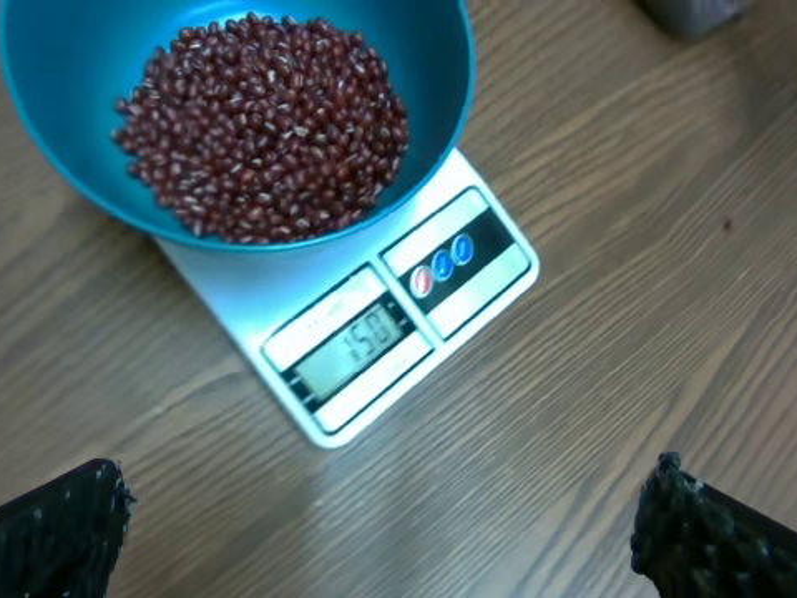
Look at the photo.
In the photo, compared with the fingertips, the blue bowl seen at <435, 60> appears higher.
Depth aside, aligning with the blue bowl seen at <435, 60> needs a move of 20 millimeters right and 63 millimeters up.
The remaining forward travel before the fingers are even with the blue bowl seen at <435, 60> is 186 millimeters.
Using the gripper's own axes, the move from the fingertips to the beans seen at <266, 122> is 55 millimeters left, 39 millimeters up and 176 millimeters forward.
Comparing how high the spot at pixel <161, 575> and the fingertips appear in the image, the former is lower.
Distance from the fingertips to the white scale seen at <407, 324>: 177 millimeters.
